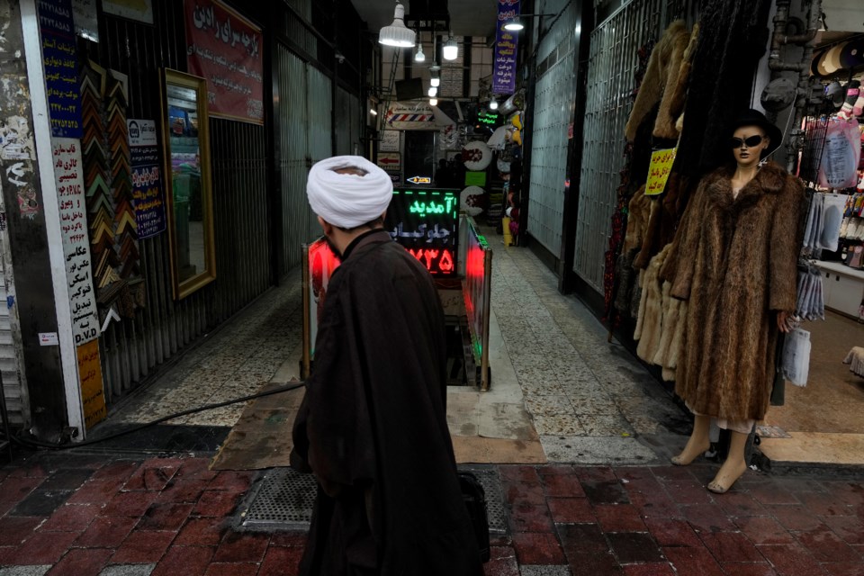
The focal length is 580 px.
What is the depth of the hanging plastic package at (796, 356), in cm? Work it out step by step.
Opposite edges: (799, 326), (793, 385)
Real span ≈ 37.7 cm
Span in the image = sqrt((799 - 793)^2 + (385 - 326)^2) = 59 px
Depth = focal length * real span / span in the image = 580 * 37.7 / 59 = 370.6 cm
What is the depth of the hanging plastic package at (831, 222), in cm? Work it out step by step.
Opposite edges: (837, 193), (825, 250)
Real span ≈ 35.6 cm
Span in the image = sqrt((837 - 825)^2 + (250 - 193)^2) = 58 px
Depth = focal length * real span / span in the image = 580 * 35.6 / 58 = 356.0 cm
